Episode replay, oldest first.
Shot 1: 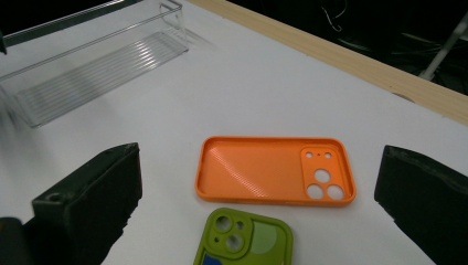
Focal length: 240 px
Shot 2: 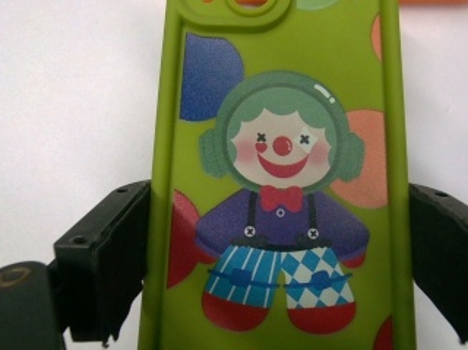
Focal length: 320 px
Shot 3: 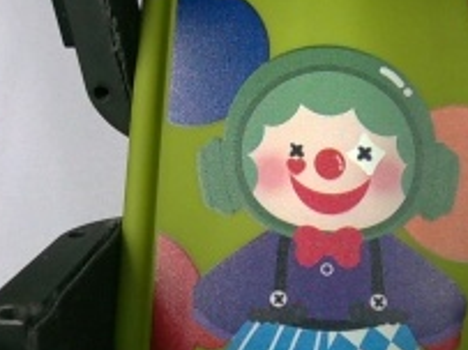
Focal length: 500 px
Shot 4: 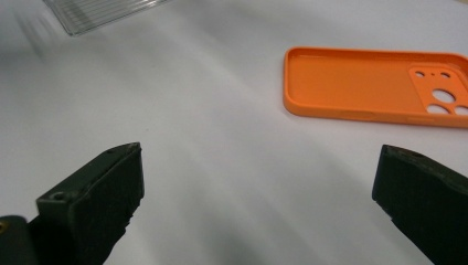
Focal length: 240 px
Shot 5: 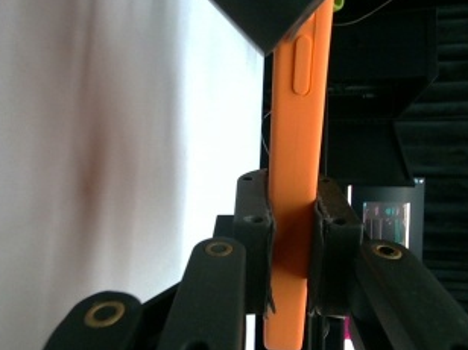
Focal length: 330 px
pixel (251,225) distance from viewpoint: 7.4 cm
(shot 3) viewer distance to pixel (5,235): 18.6 cm
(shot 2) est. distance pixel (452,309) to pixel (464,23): 14.9 cm
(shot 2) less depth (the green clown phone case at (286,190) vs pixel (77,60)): the green clown phone case at (286,190)
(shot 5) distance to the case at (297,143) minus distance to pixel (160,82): -10.5 cm
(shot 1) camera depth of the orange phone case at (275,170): 24.9 cm
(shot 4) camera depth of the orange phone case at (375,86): 19.6 cm
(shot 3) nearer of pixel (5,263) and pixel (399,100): pixel (399,100)
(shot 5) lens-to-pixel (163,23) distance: 18.8 cm
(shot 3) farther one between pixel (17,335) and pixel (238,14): pixel (238,14)
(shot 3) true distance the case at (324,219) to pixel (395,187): 1.3 cm
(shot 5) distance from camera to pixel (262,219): 7.6 cm
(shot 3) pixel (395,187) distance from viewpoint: 8.0 cm
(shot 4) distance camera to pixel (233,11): 27.8 cm
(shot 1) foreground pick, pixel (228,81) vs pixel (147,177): pixel (147,177)
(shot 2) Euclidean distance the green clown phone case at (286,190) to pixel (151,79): 9.8 cm
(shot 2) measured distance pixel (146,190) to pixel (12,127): 10.2 cm
